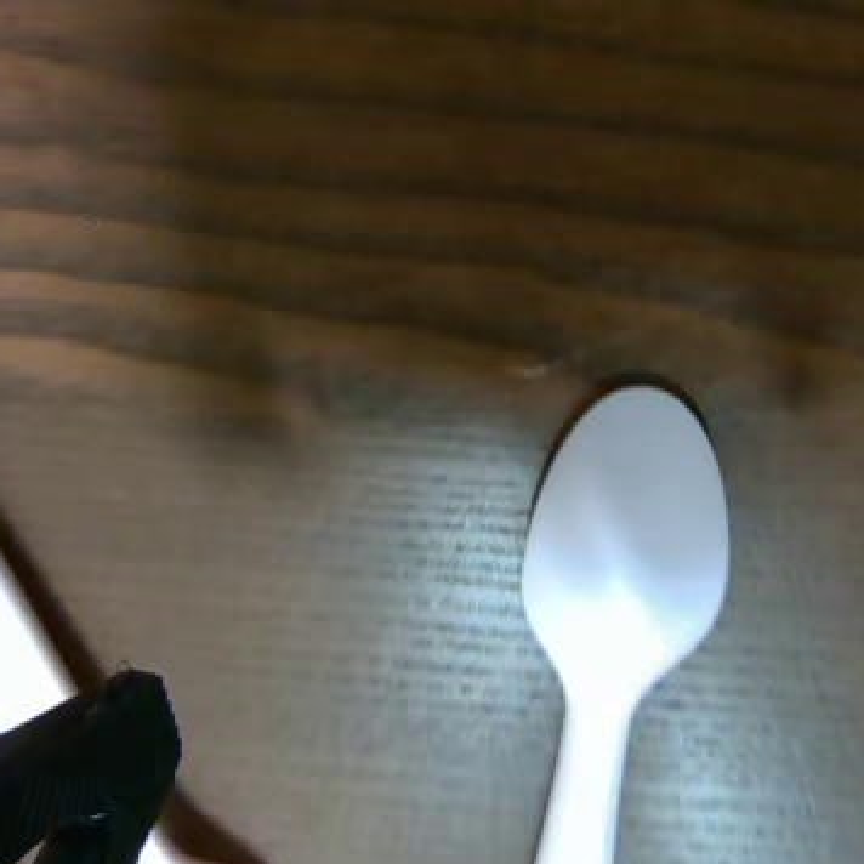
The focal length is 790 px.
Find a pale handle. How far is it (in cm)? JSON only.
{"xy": [590, 763], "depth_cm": 14.7}
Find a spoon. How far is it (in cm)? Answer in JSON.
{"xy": [624, 583], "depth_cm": 12.9}
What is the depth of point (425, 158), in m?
0.120
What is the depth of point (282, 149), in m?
0.120
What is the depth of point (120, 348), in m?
0.130
